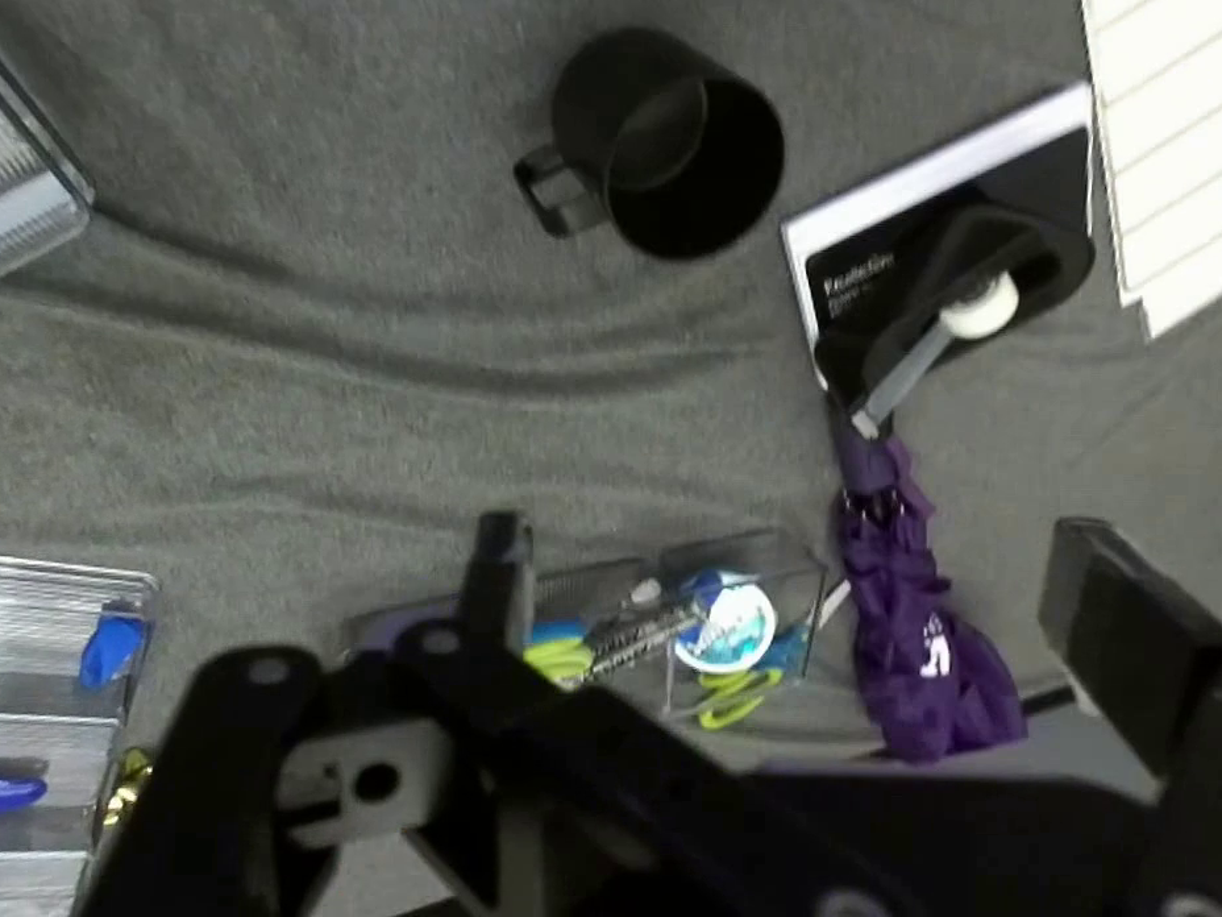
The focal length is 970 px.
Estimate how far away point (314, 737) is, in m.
0.10
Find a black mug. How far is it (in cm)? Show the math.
Location: (666, 181)
Endpoints: (551, 105), (763, 212)
Apparent span = √((763 - 551)² + (212 - 105)²) = 237 px
Real span ≈ 11.2 cm
Distance from the camera = focal length × real span / apparent span = 970 × 11.2 / 237 = 45.8 cm
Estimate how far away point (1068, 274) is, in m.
0.57
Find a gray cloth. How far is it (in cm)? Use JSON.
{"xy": [316, 365], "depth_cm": 50.7}
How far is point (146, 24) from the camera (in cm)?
40.1
